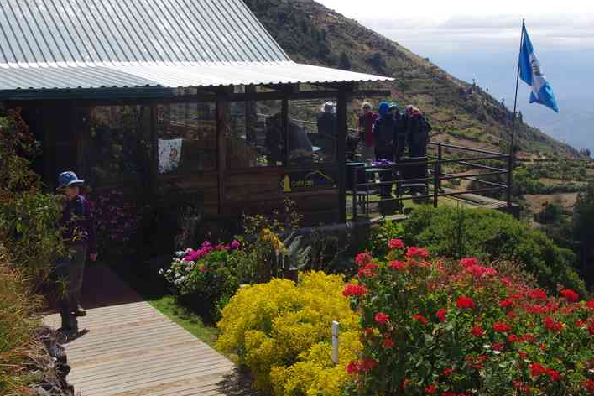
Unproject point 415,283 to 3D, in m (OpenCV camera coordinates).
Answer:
(0.85, 0.62, 5.77)

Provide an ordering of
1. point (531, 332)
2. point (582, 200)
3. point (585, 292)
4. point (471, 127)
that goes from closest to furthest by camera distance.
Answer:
1. point (531, 332)
2. point (585, 292)
3. point (582, 200)
4. point (471, 127)

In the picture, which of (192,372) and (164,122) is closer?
(192,372)

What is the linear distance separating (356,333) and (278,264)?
2642 millimetres

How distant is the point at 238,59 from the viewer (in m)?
16.0

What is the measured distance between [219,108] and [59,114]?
2.39 metres

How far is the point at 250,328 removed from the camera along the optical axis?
7.56m

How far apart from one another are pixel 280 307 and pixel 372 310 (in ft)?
6.66

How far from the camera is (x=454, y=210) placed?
1174cm

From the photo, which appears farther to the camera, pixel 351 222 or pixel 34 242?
pixel 351 222

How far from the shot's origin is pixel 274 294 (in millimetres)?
7817

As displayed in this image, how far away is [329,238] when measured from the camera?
38.7 ft

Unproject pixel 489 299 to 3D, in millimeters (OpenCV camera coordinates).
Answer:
(1453, 763, 6025)

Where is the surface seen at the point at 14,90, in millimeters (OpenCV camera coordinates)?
(-3833, -1468, 11165)

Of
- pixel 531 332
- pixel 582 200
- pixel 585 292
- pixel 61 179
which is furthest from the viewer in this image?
pixel 582 200

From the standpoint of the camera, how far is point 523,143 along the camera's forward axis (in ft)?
194

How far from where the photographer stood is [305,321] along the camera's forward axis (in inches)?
294

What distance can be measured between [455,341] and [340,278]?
301 centimetres

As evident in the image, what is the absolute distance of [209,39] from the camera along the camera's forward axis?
16445 mm

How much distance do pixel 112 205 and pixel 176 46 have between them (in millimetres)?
4642

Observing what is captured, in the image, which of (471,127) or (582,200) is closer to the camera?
(582,200)

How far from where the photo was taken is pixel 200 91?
12.9m

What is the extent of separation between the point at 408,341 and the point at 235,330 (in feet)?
7.93
